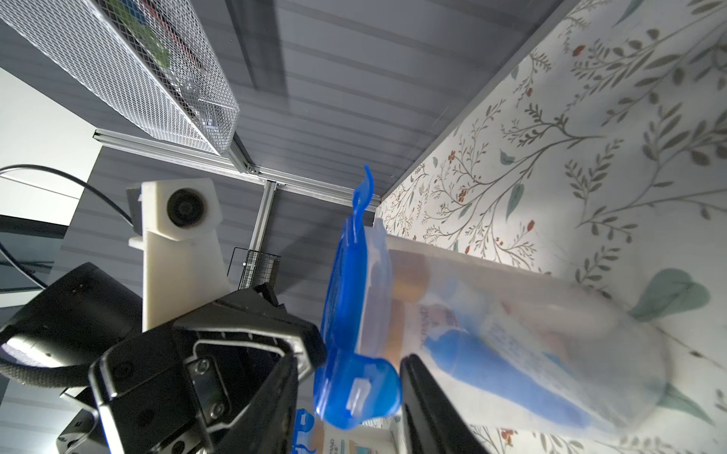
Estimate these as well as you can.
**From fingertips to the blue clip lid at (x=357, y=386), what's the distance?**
~6mm

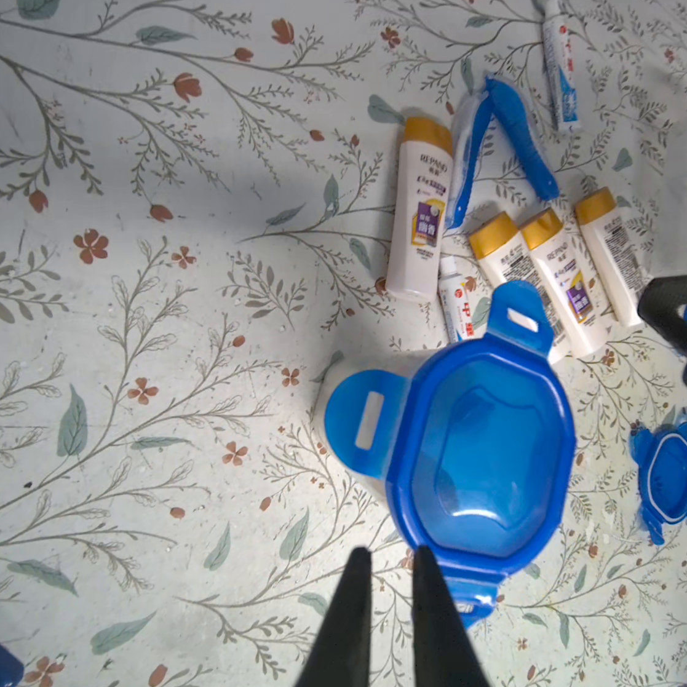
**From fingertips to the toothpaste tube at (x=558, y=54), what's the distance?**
~405mm

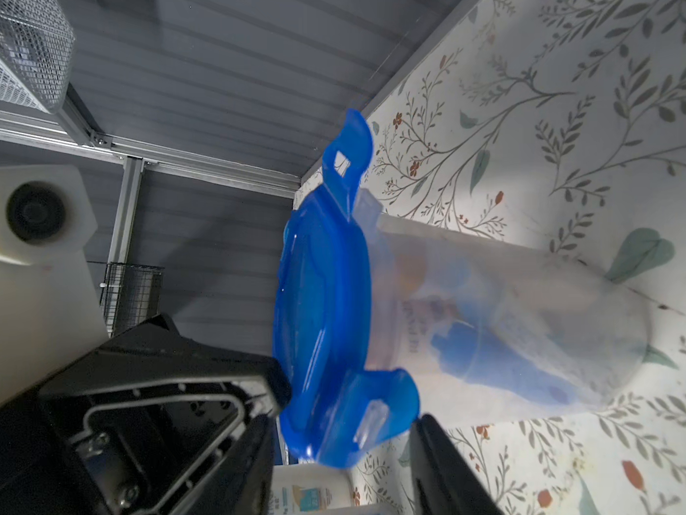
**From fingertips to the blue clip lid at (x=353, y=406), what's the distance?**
~14mm

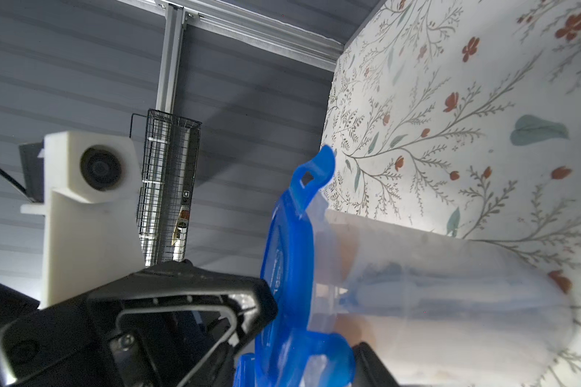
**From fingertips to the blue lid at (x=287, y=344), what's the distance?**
~14mm

